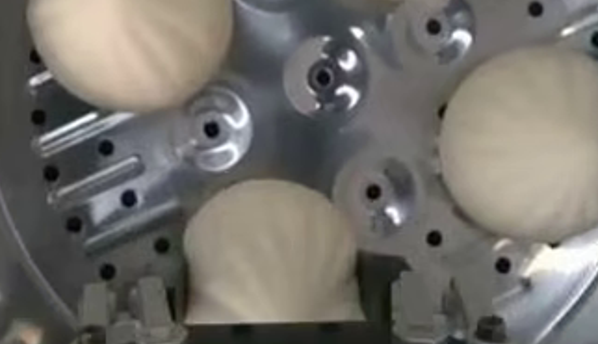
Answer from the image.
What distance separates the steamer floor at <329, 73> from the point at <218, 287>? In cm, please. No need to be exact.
~10 cm
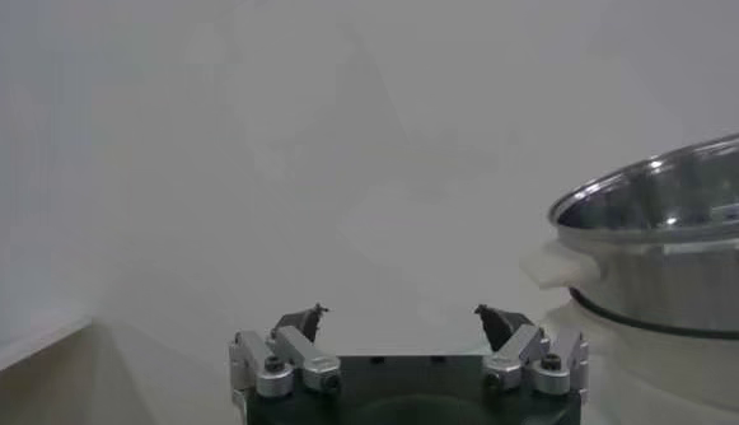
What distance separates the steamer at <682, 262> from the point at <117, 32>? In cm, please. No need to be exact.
~66 cm
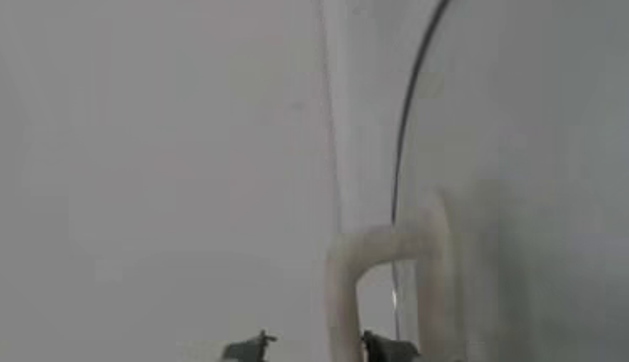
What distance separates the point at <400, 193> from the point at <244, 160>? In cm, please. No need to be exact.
~18 cm
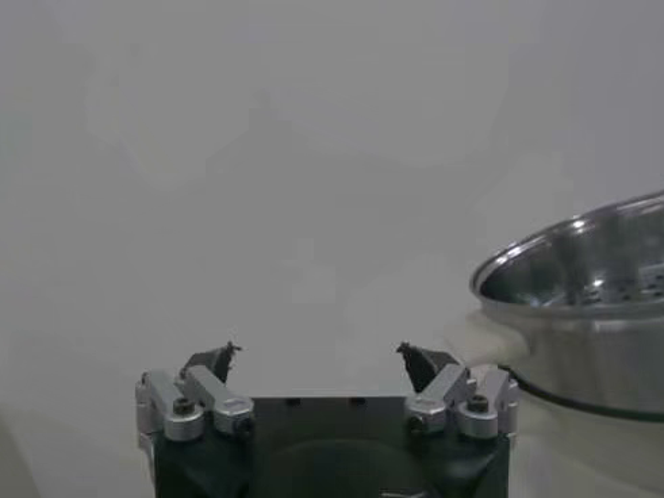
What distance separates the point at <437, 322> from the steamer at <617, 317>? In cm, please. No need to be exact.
~35 cm
